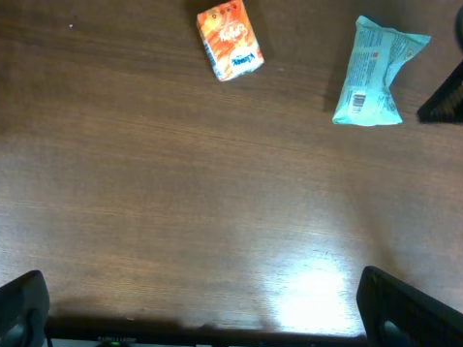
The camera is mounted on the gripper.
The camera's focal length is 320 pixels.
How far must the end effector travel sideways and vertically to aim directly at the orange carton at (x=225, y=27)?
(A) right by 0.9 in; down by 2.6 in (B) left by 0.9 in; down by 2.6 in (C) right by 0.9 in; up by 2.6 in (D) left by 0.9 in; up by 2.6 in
C
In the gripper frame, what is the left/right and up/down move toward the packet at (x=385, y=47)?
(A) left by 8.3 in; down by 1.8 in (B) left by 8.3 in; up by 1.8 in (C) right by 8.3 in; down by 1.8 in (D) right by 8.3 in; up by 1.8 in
D
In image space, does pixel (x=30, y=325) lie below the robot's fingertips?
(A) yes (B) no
A
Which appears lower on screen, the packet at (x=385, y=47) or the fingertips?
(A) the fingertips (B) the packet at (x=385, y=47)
A
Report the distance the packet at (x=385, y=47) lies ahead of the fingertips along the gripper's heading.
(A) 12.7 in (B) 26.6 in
A
